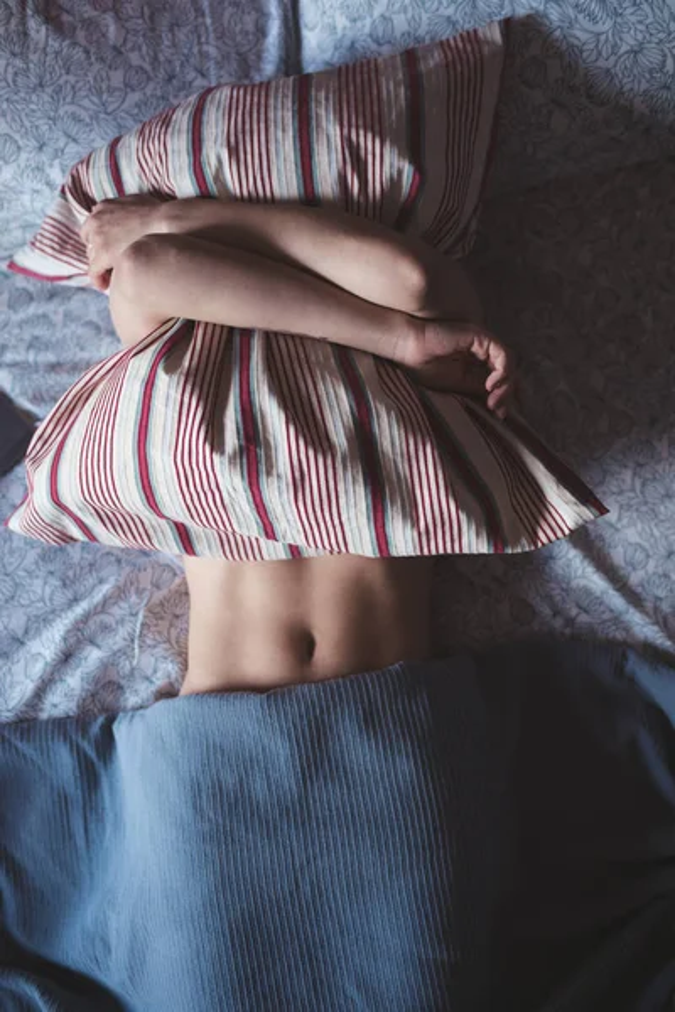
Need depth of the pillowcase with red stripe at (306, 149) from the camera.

Looks like 113.1 centimeters.

